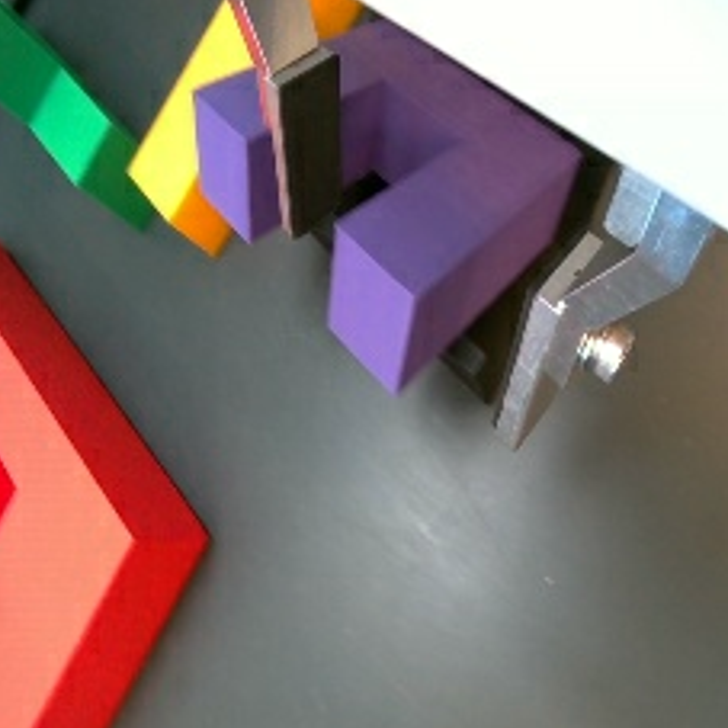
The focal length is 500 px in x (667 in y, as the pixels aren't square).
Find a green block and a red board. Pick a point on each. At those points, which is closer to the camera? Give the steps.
Green block: pixel (11, 65), depth ≈ 25.1 cm
Red board: pixel (84, 546), depth ≈ 20.7 cm
Comparison: 20.7 < 25.1
Closer to the camera: red board
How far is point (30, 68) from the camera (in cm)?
25.7
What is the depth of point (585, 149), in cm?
18.5
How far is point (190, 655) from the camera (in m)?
0.245
